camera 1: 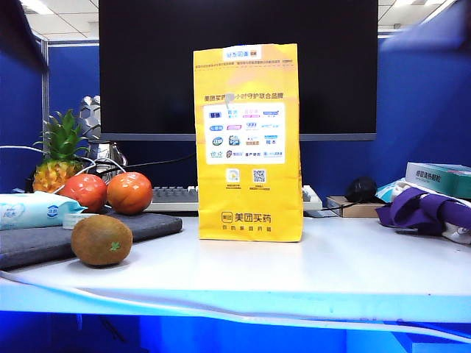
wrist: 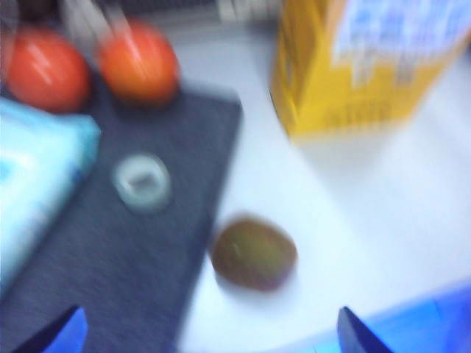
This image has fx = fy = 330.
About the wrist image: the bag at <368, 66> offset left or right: 12.0 centimeters right.
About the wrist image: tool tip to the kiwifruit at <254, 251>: 16.3 centimeters.
